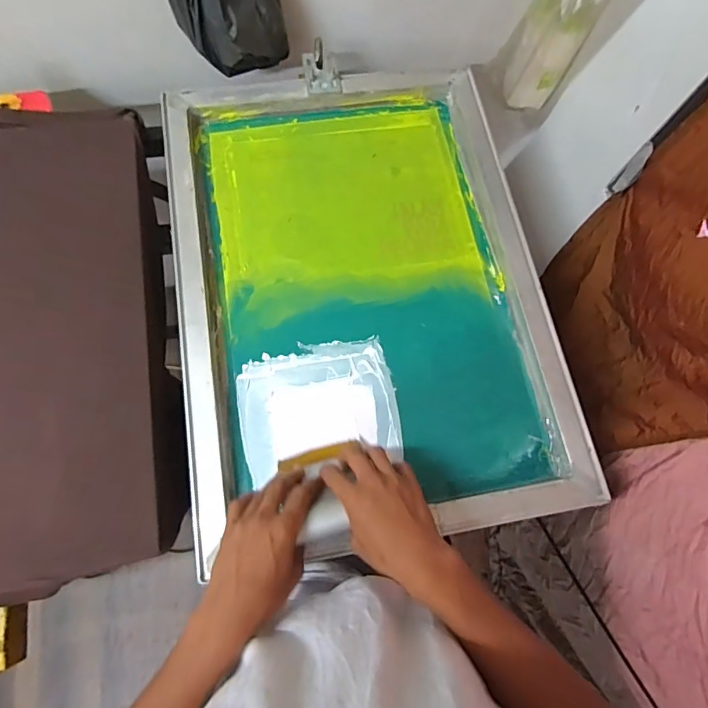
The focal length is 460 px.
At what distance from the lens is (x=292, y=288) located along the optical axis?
614mm

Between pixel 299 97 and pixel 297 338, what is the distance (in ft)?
1.239

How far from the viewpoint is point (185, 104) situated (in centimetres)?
67.9

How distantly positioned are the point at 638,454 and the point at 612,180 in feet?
1.488

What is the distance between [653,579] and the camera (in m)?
0.592

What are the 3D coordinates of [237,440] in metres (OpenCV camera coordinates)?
(-0.140, 0.105, 0.543)

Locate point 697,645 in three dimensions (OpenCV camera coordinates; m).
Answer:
(0.397, 0.338, 0.518)

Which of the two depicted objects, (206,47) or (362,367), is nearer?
(362,367)

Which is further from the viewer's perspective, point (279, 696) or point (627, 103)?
point (627, 103)

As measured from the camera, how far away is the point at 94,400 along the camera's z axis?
59.1 cm

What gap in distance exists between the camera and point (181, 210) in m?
0.613

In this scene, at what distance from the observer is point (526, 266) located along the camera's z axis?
0.617m

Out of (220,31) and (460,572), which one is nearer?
(460,572)

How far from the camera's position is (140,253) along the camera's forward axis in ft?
2.020

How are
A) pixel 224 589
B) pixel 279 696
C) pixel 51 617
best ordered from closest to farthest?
pixel 279 696 < pixel 224 589 < pixel 51 617

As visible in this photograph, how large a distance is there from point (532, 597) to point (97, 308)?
101.0 centimetres

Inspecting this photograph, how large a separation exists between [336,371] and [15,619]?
0.460m

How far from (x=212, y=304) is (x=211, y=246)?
8.5 cm

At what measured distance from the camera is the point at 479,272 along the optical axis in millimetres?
633

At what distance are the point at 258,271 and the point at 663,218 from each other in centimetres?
55.7

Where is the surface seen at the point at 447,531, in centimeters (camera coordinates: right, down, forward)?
(10.4, 19.8, 50.4)

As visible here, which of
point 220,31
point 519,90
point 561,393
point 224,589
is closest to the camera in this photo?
point 224,589

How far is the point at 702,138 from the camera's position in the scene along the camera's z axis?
58.4 centimetres
